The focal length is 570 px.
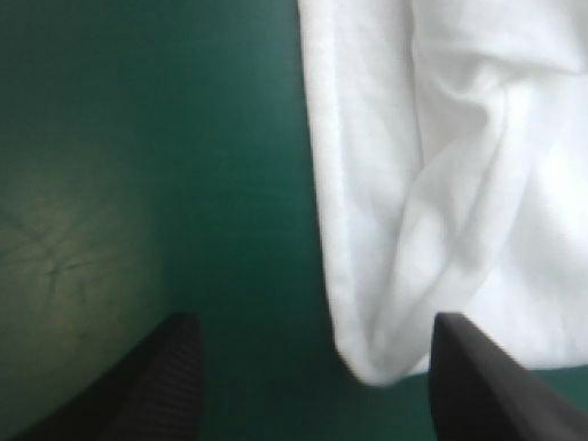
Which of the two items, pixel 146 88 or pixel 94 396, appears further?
pixel 146 88

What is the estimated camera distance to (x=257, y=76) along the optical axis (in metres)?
0.140

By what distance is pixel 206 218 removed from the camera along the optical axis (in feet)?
0.471

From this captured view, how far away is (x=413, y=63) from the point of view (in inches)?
5.56

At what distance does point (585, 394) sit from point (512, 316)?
0.030 m

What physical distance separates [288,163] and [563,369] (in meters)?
0.091

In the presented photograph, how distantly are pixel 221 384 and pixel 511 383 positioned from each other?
81 mm

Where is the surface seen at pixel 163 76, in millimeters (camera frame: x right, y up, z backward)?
(-32, 36, -140)

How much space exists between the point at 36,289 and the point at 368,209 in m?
0.085

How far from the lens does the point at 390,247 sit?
0.143 meters

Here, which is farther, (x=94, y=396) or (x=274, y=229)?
(x=274, y=229)

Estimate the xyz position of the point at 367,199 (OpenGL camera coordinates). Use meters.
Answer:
(0.018, 0.005, -0.140)

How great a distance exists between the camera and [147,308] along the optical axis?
5.75 inches

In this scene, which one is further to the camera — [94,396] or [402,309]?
[402,309]

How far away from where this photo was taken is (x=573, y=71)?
0.139 m

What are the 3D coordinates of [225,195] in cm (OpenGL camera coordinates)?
(-1.7, 0.6, -14.3)

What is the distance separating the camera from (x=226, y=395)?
0.148 metres

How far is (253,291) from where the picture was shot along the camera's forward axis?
0.477 ft

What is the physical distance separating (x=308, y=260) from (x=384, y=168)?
3.0 cm

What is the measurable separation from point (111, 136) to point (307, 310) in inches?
2.58

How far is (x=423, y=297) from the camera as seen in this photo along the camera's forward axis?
5.53 inches
